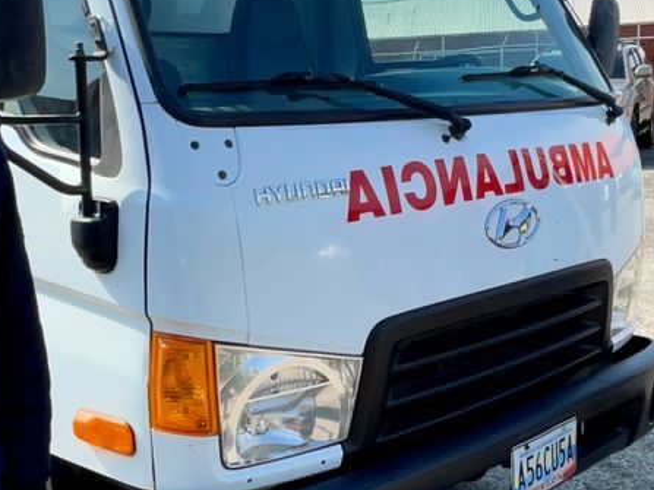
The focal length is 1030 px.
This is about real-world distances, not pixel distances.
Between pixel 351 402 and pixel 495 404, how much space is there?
50cm

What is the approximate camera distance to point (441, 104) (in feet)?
9.03

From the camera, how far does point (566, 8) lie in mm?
3519

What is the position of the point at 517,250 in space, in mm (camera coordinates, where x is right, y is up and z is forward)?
(494, -13, 2655)

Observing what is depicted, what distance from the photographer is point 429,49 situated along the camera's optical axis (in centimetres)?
312

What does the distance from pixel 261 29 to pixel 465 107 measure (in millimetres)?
591

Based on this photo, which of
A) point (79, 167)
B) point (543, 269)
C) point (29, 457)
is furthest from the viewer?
point (543, 269)

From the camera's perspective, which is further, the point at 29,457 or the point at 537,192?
the point at 537,192

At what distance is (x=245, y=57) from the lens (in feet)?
8.52

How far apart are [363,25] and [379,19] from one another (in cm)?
9

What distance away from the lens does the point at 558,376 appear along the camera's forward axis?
288 cm

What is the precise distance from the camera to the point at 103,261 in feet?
7.34

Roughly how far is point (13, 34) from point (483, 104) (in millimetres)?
1334

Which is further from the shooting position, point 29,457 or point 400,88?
point 400,88

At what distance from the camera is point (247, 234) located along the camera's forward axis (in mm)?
2191

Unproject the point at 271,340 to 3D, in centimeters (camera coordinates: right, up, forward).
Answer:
(-12, -20, 223)

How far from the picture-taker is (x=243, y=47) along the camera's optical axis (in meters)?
2.64

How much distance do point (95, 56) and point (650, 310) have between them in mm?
5110

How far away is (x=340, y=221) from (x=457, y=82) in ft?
2.74

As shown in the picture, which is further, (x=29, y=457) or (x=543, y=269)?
(x=543, y=269)

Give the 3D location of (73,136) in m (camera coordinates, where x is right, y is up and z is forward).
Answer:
(-0.59, 0.26, 2.42)

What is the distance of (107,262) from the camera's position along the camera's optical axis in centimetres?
223

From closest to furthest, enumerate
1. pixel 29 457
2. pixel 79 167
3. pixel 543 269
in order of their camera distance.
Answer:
pixel 29 457 < pixel 79 167 < pixel 543 269
